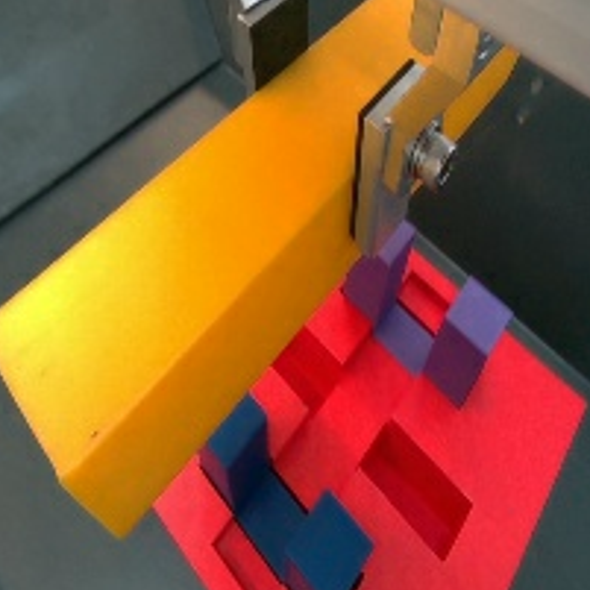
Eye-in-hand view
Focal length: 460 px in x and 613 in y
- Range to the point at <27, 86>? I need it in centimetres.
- 43.2 cm
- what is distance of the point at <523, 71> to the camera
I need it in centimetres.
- 30.7 cm
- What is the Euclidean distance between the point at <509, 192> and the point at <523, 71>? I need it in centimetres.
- 7.2 cm
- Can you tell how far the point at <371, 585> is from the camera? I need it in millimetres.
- 257 mm
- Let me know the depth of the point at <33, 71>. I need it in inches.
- 17.1 in
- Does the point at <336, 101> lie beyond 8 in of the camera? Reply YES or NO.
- NO
